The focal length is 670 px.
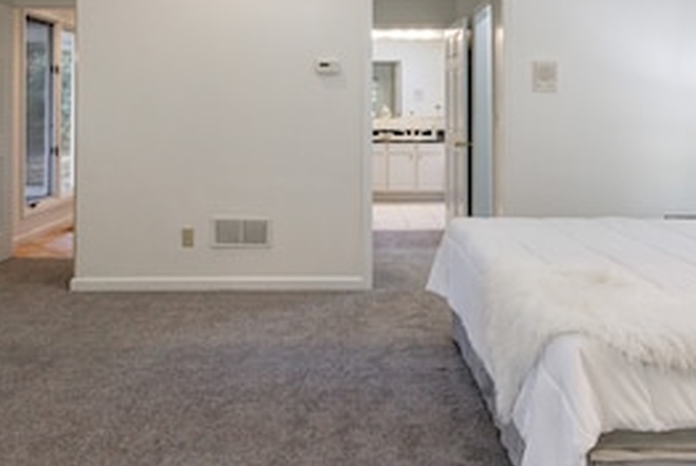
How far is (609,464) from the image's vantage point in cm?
181

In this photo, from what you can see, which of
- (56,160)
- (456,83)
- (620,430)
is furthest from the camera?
(56,160)

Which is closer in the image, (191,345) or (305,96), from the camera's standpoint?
(191,345)

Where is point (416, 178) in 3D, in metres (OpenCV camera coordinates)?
(0.90, -0.79, 8.80)

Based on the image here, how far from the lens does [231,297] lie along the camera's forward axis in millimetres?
4576

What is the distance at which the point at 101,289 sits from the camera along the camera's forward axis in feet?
15.4

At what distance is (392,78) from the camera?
933 centimetres

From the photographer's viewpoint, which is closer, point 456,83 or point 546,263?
point 546,263

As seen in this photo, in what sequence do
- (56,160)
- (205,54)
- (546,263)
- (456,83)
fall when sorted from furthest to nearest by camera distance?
(56,160), (456,83), (205,54), (546,263)

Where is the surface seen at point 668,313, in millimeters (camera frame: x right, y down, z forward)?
(883, 200, 1924)

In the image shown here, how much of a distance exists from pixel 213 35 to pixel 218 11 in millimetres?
169

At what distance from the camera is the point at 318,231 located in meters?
4.68

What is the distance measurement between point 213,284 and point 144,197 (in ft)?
2.51

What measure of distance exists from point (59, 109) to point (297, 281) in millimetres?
3978

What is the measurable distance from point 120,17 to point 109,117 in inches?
27.3

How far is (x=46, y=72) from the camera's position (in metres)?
6.68

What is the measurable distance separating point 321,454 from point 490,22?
11.2ft

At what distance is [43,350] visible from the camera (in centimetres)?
357

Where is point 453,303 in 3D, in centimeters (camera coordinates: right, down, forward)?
(49, 29, 322)

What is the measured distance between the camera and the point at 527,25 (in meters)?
4.43

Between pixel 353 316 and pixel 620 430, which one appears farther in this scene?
pixel 353 316

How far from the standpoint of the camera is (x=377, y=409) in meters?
2.93

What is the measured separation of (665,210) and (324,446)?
3.20 m
